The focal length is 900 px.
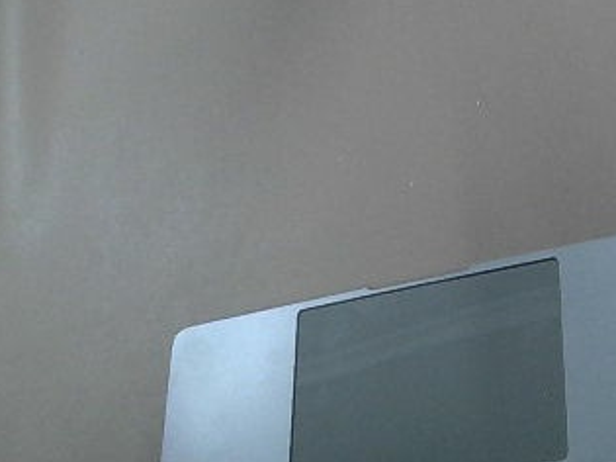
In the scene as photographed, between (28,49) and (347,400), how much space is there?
41.8cm

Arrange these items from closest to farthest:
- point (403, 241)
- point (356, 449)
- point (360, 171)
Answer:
point (356, 449)
point (403, 241)
point (360, 171)

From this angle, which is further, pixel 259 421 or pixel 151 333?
pixel 151 333

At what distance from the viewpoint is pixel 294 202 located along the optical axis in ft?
1.577

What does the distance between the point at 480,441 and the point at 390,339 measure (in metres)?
0.067

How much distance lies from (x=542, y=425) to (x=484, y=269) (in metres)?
0.075

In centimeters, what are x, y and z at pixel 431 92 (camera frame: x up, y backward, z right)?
(6.8, -45.0, 6.1)

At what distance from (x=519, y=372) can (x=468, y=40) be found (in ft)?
0.579

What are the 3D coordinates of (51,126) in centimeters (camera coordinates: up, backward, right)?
(6.9, -64.4, -17.0)

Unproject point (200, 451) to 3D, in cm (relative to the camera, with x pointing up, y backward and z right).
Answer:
(-10.8, -44.9, -5.3)

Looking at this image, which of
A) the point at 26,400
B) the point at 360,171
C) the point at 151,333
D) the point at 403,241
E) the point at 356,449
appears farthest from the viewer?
the point at 26,400

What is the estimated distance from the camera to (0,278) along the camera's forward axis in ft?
2.029

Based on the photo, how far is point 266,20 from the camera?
546mm

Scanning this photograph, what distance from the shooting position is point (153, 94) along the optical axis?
0.588 metres

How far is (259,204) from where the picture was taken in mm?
496

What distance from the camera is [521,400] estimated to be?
13.82 inches

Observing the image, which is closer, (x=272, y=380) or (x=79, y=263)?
(x=272, y=380)

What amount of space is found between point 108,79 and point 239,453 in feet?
0.968

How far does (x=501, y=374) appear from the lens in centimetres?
36.1

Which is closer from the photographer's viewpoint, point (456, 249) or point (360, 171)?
point (456, 249)

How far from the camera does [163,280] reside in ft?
1.710

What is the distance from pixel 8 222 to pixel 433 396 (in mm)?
366

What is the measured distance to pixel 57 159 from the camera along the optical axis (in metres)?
0.626
